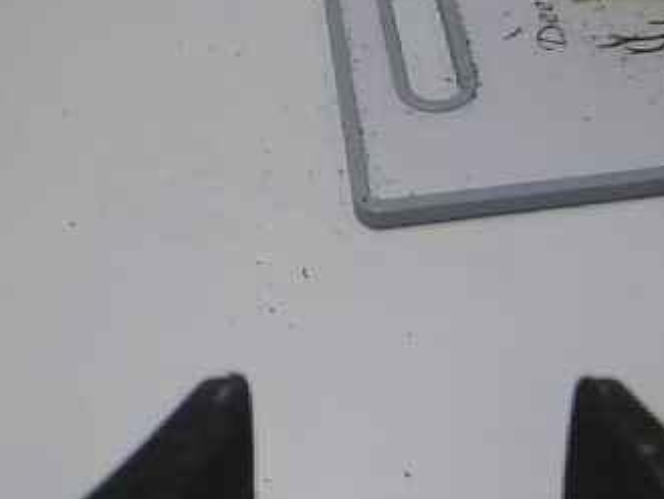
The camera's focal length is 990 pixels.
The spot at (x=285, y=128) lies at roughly 18.3 inches from the camera.
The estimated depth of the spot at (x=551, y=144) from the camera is 17.3 inches.
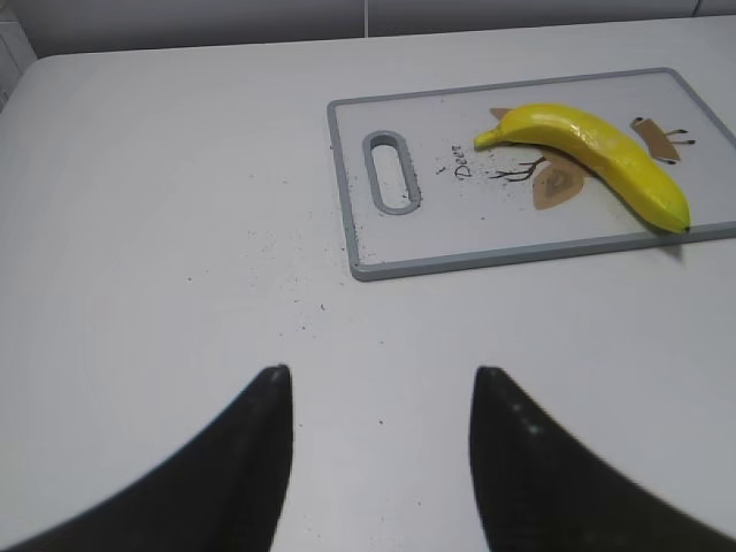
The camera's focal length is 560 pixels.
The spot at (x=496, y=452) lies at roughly 4.4 inches from the camera.
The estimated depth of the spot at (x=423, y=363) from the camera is 14.9 inches.
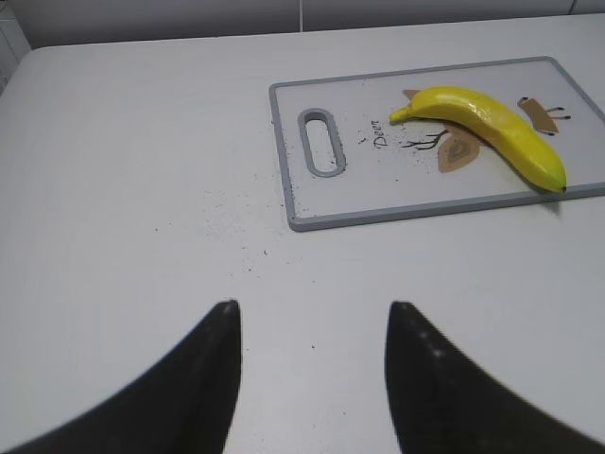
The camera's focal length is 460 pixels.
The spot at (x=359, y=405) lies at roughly 12.9 inches from the camera.
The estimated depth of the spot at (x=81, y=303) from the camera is 15.1 inches.
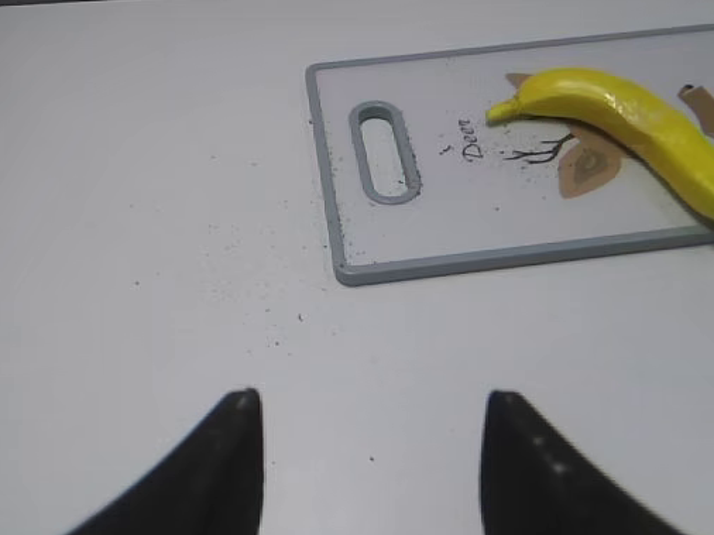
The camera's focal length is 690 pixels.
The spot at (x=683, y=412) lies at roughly 14.5 inches from the camera.
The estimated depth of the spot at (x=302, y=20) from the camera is 24.2 inches.
